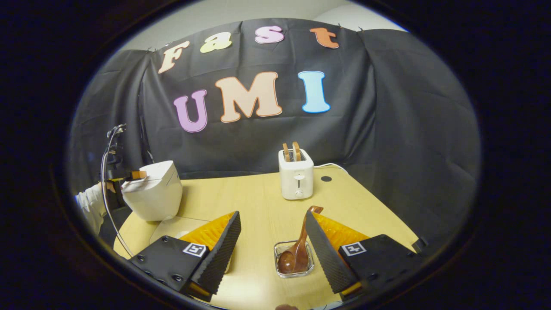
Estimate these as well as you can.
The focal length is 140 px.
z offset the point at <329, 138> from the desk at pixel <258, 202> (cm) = 24.3
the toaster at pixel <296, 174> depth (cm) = 46.9
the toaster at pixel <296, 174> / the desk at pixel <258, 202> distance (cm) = 19.7
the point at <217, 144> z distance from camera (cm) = 77.8
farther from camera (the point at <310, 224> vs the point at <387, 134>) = point at <387, 134>
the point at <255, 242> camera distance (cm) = 32.6
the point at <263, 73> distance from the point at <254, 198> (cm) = 75.0
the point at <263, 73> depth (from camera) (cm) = 66.0
